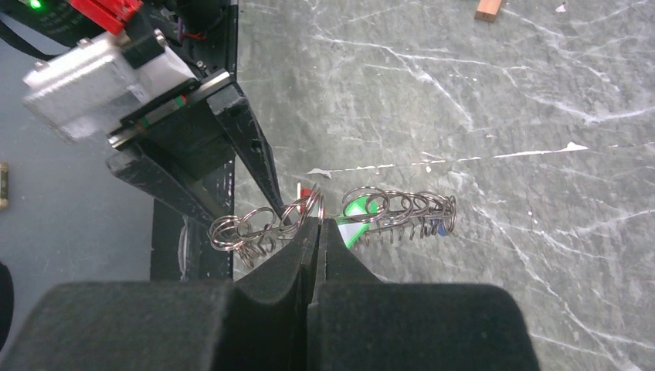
More than 0.23 meters between the camera and pixel <371, 121>? Yes
How long would a straight line from pixel <371, 121> to pixel <26, 208> be, in m? About 0.545 meters
Can you see whether pixel <605, 197> or pixel <168, 108> is farther from the camera? Pixel <605, 197>
